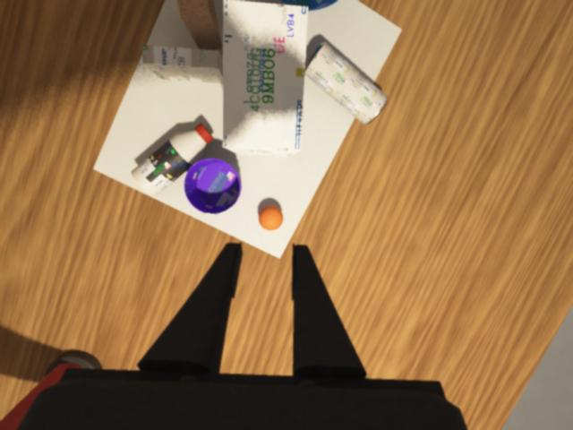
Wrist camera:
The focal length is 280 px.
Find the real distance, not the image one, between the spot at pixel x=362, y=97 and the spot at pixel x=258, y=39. about 0.21m
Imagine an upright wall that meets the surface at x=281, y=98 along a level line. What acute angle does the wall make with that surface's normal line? about 0°
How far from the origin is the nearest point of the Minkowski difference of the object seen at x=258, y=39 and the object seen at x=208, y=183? about 0.02m
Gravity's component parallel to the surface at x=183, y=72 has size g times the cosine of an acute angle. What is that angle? about 0°
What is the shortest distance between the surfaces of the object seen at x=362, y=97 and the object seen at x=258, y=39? about 0.02m
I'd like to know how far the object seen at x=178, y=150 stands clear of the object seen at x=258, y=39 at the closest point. about 0.04m
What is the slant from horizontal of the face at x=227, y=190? about 0°
